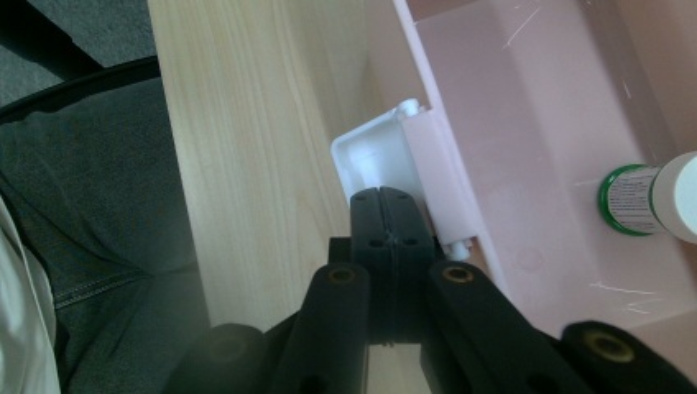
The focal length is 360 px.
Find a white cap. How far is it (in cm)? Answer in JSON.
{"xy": [674, 196], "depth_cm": 14.6}
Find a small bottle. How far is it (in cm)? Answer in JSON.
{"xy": [646, 196], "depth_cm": 16.3}
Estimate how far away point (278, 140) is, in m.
0.221
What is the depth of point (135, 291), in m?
0.326
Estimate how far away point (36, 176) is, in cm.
29.9
